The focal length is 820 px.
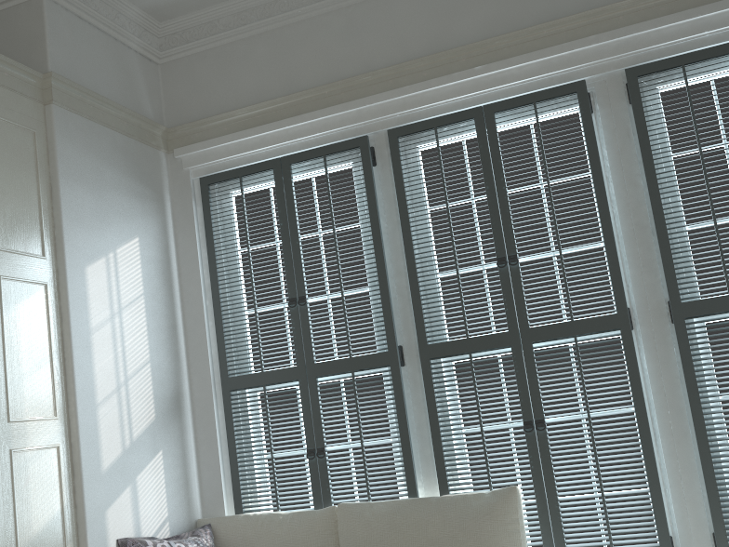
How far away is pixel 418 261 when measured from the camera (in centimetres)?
359

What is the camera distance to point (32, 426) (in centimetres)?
293

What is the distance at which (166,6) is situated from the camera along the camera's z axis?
3.93 m

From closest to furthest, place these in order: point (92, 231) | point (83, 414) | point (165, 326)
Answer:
point (83, 414) < point (92, 231) < point (165, 326)

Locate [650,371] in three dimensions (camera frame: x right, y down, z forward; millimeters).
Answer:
(1115, 383, 3191)

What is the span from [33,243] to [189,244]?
3.06 ft

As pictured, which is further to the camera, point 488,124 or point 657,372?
point 488,124

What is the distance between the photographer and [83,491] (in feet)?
10.0

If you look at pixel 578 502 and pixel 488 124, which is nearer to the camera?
pixel 578 502

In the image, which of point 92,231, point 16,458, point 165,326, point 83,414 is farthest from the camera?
point 165,326

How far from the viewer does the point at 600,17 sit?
11.1 feet

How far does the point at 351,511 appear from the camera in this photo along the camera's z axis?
3.42m

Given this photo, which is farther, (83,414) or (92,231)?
(92,231)

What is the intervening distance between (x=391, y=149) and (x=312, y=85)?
1.71 feet

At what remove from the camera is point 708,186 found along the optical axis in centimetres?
314

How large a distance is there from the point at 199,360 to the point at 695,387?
2.17 metres

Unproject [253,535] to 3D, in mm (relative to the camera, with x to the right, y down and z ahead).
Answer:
(-476, 1123, 3527)

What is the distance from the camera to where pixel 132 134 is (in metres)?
3.79

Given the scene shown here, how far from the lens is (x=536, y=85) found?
346 cm

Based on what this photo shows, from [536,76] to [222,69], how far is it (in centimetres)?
152

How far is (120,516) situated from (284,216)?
145 cm

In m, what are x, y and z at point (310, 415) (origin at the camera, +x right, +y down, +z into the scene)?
(-0.24, 0.62, 3.61)

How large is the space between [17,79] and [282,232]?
1242mm
